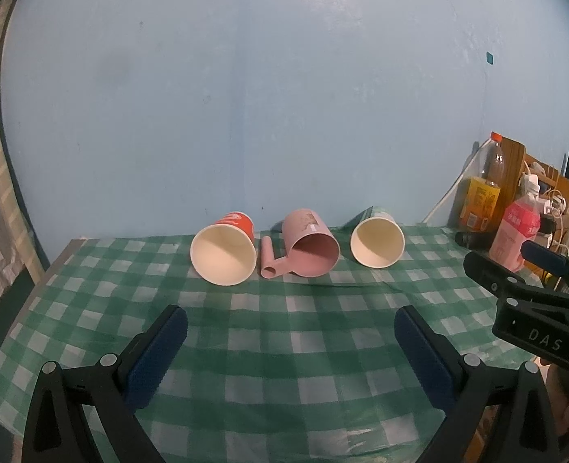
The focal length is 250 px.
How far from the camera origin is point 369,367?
0.228 m

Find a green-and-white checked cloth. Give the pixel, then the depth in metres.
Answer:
(291, 366), 0.230 metres

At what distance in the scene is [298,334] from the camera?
0.886 ft

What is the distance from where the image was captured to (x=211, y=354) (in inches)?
9.17

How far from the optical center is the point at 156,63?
0.964 ft

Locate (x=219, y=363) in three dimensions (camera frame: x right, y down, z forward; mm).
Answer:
(-67, 134, 224)

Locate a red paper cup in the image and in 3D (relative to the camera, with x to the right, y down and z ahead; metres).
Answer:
(223, 253), at (-0.092, 0.033, 0.367)

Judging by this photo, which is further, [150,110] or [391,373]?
[150,110]

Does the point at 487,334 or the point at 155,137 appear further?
the point at 155,137

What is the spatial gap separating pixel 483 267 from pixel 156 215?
47.2 cm

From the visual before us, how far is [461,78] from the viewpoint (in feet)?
1.227

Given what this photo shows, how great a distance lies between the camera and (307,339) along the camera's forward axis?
0.263 meters

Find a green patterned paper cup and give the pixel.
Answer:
[377, 241]

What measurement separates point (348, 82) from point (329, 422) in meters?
0.473

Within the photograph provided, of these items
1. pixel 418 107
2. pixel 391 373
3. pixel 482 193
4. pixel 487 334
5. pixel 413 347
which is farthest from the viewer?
pixel 482 193

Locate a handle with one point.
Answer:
(267, 256)

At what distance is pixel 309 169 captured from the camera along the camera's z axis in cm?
43.4

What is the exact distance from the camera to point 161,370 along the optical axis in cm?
7.6

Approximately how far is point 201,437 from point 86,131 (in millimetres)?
480

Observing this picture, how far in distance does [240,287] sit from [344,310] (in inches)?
5.64

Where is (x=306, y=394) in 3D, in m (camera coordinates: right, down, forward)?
(0.020, 0.155, 0.201)
